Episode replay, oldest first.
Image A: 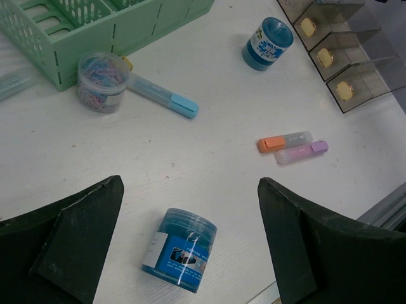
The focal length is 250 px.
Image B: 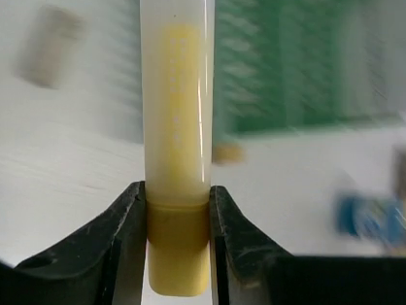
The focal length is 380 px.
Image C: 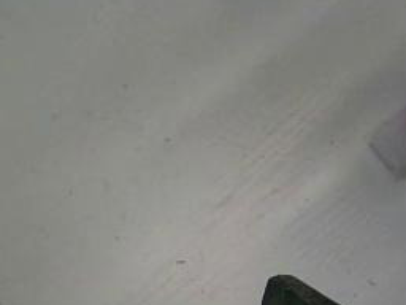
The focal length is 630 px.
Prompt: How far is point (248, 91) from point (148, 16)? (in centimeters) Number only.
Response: 7.0

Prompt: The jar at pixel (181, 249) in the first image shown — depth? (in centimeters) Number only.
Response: 24.9

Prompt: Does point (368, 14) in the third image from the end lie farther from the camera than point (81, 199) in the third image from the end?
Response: Yes.

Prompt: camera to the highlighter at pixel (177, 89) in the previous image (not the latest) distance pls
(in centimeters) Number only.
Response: 12.4

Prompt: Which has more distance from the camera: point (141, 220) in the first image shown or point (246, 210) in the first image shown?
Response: point (246, 210) in the first image shown

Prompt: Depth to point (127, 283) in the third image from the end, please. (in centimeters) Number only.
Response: 27.4

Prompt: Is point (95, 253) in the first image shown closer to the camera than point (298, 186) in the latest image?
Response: Yes.

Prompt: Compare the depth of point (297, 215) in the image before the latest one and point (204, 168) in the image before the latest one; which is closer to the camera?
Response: point (204, 168) in the image before the latest one

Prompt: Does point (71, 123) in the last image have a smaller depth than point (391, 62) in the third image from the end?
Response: Yes.

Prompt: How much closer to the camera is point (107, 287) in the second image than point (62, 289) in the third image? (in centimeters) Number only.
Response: 22.7

